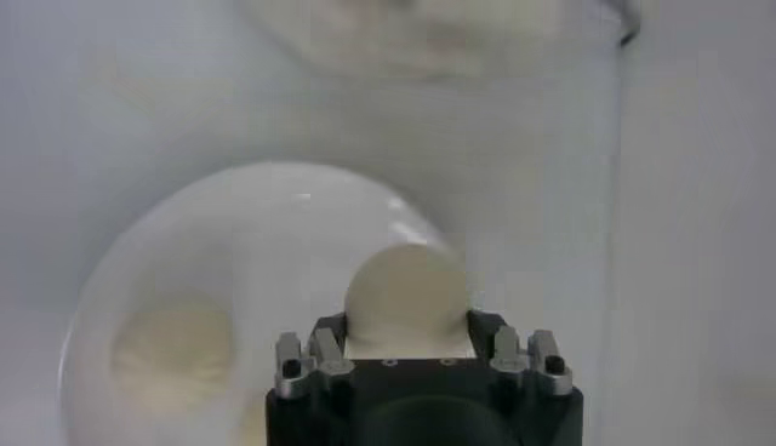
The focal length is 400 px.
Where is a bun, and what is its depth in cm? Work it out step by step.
Location: (408, 299)
Endpoints: (344, 304), (468, 298)
Apparent size = √((468 − 344)² + (304 − 298)²) = 124 px
True size ≈ 7.0 cm
Depth = focal length × true size / apparent size = 400 × 7.0 / 124 = 22.6 cm
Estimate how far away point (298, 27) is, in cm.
33.3
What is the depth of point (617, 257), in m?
0.431
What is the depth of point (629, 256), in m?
0.435
